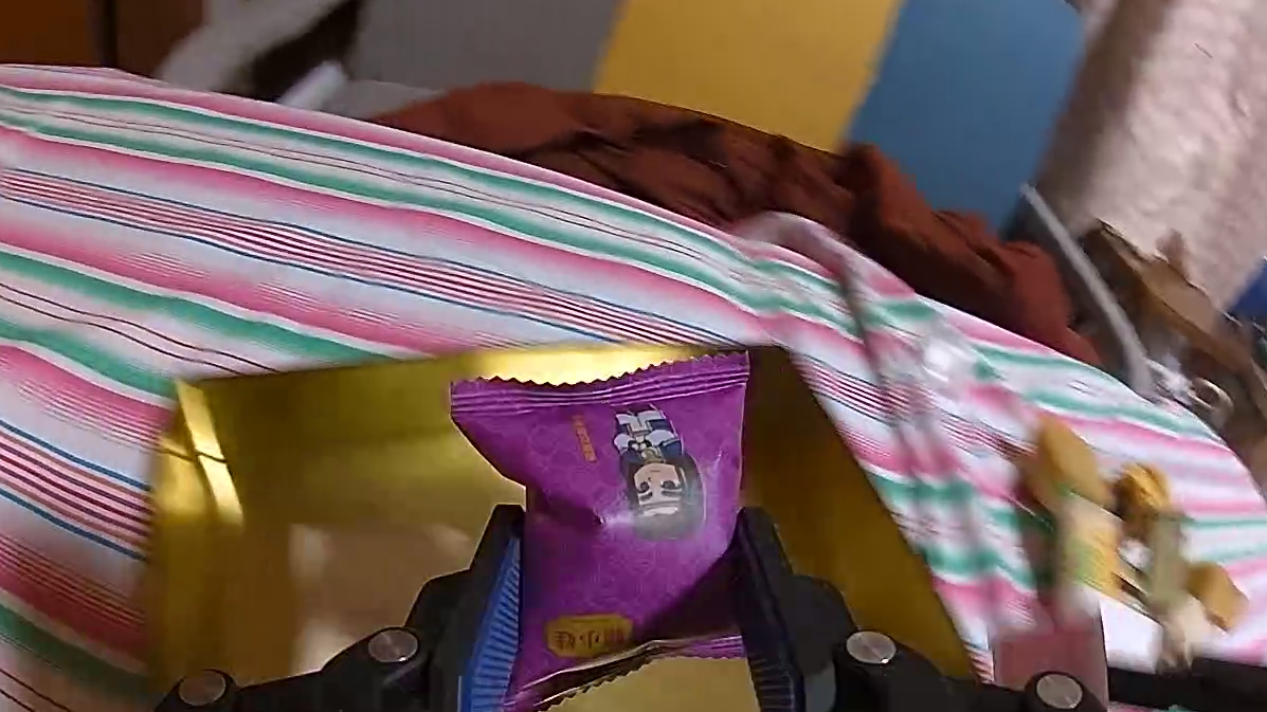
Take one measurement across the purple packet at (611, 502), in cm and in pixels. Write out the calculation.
Actual size ≈ 5.1 cm
Opposite edges: (599, 380), (628, 668)
Size in pixels = sqrt((628 - 599)^2 + (668 - 380)^2) = 289 px
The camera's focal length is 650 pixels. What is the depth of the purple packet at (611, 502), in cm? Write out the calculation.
Depth = focal length * actual size / size in pixels = 650 * 5.1 / 289 = 11.5 cm
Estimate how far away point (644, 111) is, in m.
0.65
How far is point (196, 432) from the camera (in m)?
0.21
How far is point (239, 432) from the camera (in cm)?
22.4
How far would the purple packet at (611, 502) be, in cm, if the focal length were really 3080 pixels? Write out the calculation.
Depth = focal length * actual size / size in pixels = 3080 * 5.1 / 289 = 54.4 cm
